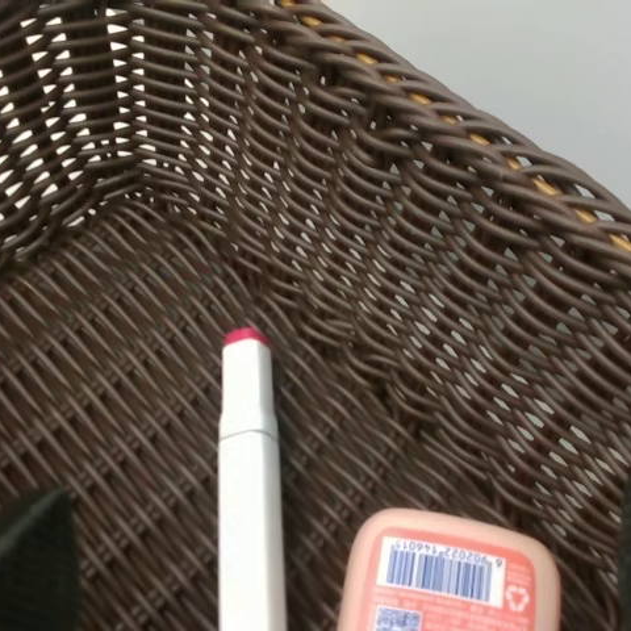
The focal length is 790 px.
- Estimate how much forward motion is left before the fingertips draw even with the marker. Measure in centimetres.
- 9.1 centimetres
- Tell me the sideways offset of the marker relative to the end effector. Measure in centimetres.
- Left: 2.4 centimetres
